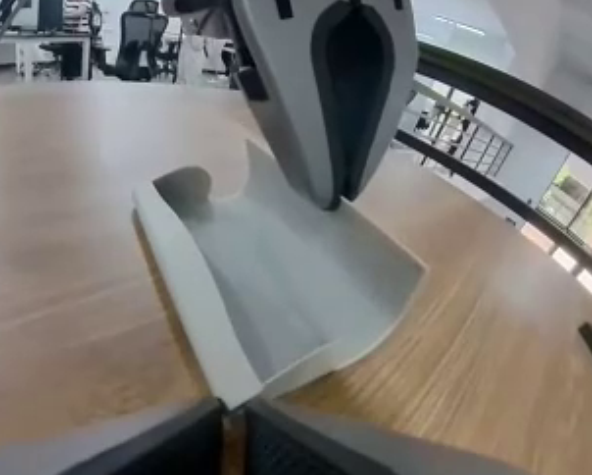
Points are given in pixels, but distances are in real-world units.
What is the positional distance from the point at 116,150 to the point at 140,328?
0.230m

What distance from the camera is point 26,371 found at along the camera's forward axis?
0.082 metres

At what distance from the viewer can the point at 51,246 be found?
140 mm

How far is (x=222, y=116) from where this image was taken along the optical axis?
0.484 meters

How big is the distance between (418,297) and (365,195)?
0.564 ft

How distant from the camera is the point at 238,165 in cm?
32.0

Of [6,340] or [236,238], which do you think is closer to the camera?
[6,340]

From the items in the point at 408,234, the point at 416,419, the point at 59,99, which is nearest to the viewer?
the point at 416,419

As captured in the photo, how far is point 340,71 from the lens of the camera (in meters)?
0.154

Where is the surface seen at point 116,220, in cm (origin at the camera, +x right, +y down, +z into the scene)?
(-12.2, -1.3, 17.9)

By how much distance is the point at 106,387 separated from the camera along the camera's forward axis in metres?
0.094

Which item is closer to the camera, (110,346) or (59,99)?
(110,346)

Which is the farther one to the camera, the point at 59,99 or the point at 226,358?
the point at 59,99

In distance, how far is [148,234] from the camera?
0.162m

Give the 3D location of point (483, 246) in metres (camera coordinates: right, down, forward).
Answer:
(0.250, 0.009, 0.375)

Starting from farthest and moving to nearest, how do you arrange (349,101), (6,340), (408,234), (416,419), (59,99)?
(59,99) > (408,234) > (349,101) > (416,419) > (6,340)

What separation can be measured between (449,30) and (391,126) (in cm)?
563.6

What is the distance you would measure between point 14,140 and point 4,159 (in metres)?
0.057

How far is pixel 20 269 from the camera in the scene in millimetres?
118

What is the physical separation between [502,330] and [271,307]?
0.207 metres

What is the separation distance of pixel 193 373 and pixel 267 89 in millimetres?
122

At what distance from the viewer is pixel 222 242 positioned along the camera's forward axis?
18.9cm

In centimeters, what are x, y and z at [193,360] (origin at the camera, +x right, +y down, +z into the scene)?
(-4.6, 5.7, 12.3)
